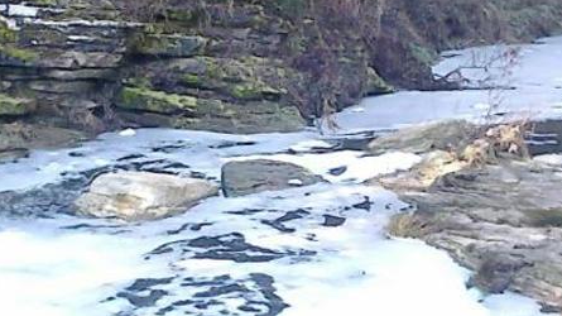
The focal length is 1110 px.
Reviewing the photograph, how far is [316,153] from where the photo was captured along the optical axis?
41.4ft

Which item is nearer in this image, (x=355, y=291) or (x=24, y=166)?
(x=355, y=291)

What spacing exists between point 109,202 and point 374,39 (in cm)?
873

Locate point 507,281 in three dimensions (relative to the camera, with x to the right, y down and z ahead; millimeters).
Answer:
(1631, 888, 7964)

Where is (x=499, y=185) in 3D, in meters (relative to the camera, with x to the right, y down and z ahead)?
(2.14, 0.27, 10.78)

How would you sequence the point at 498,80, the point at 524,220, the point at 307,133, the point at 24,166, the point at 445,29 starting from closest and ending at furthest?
1. the point at 524,220
2. the point at 24,166
3. the point at 307,133
4. the point at 498,80
5. the point at 445,29

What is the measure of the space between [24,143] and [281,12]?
4.81m

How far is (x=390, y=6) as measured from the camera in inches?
767

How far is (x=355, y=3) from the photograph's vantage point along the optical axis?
17298mm

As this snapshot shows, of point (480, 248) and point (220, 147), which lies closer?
point (480, 248)

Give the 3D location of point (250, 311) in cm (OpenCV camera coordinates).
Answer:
(-21, 105, 760)

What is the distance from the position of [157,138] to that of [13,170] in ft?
7.28

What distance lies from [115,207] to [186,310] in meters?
2.49

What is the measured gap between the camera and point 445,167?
37.3 feet

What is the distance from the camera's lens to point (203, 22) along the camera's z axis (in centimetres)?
1474

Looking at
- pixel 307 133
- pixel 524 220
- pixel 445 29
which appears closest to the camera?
pixel 524 220

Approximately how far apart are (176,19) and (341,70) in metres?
2.89

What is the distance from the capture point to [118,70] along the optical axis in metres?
14.0

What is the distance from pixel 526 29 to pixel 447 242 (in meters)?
17.5

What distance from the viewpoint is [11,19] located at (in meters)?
13.2

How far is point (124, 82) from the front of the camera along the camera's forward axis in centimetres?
1392

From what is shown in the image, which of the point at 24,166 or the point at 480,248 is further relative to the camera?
the point at 24,166

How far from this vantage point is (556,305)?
7.53 metres
